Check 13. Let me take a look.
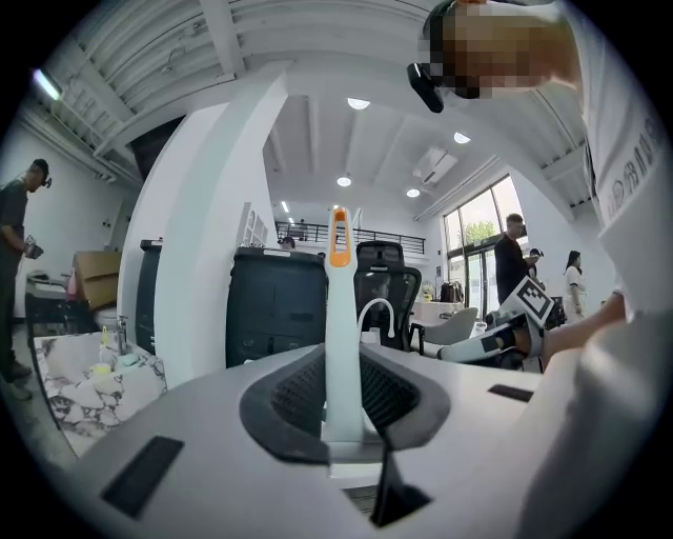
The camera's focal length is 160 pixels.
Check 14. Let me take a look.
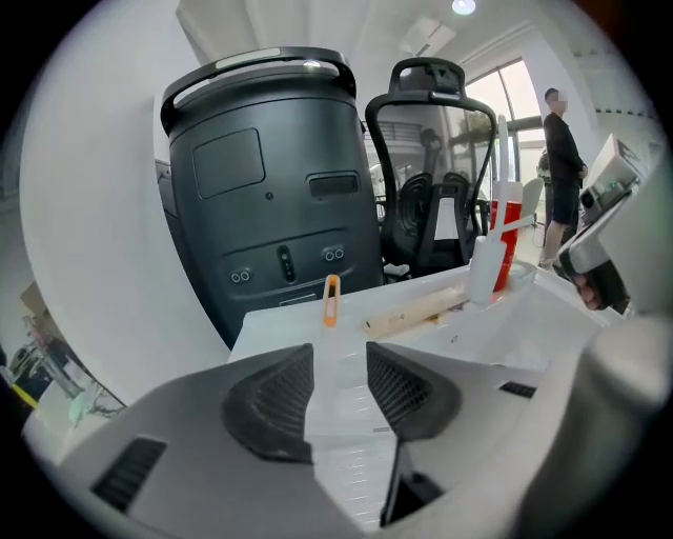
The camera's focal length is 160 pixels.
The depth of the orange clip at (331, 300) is 273 mm.
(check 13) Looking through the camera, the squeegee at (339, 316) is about 107 mm away.
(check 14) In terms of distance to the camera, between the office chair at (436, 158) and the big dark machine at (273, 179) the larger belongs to the office chair.
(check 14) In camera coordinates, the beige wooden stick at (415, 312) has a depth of 229 mm.
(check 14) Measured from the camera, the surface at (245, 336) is 223 mm away.
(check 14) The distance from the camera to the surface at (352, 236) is 382 mm.
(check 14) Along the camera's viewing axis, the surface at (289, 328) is 234 mm out.
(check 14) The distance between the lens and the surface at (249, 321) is 250 mm.
